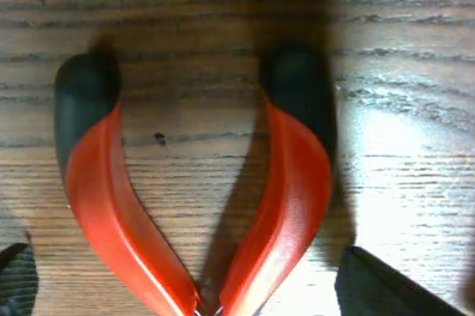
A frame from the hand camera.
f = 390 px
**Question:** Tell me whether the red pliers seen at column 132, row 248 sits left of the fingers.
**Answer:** yes

